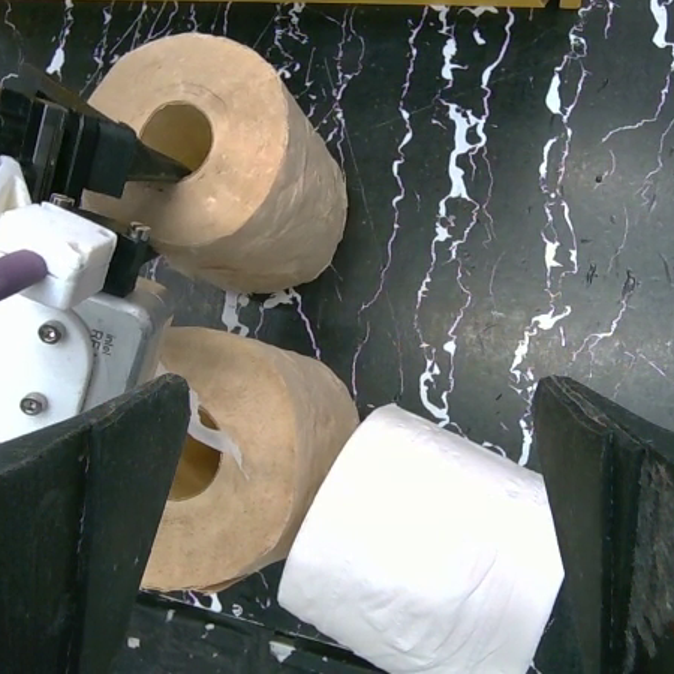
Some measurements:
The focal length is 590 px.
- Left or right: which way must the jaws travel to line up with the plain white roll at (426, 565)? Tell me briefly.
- For the plain white roll at (426, 565), it's right.
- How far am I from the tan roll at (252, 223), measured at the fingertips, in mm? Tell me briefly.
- I estimate 142 mm.
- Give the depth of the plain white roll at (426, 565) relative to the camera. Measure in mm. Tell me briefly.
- The camera is 225 mm from the plain white roll at (426, 565).
